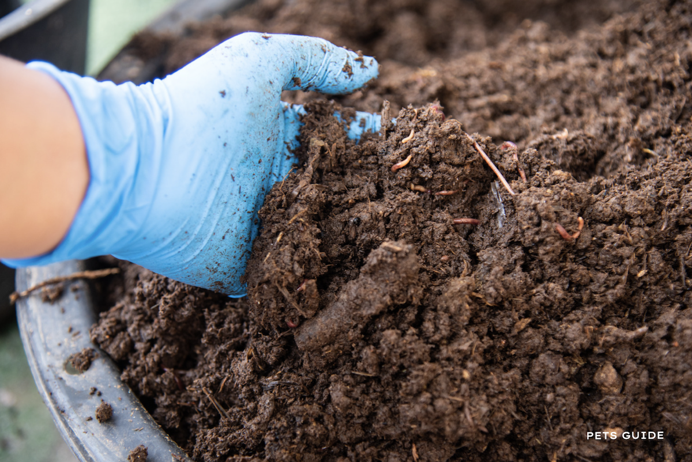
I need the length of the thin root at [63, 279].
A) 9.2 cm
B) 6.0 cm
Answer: B
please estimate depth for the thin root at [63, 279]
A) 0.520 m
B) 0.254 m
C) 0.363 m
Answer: B
